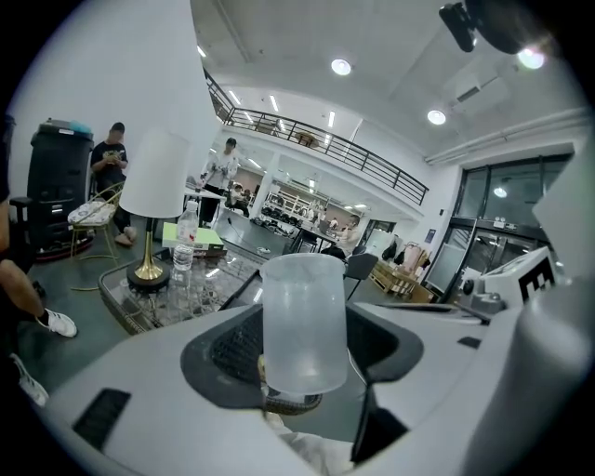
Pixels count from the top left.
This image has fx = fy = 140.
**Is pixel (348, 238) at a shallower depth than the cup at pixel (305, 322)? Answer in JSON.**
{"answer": false}

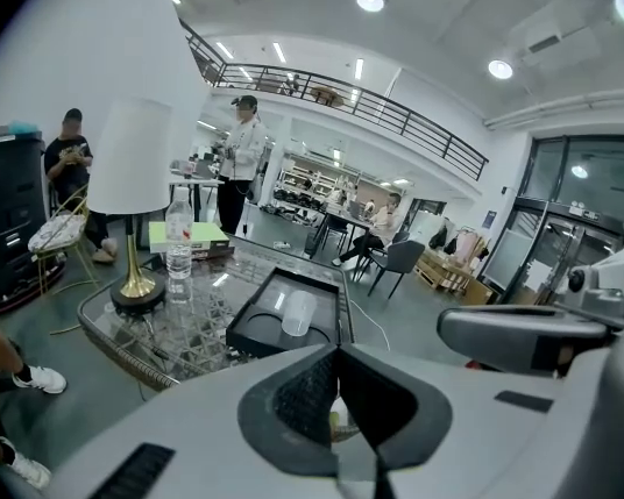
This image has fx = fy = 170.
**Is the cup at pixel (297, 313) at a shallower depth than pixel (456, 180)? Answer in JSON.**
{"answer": true}

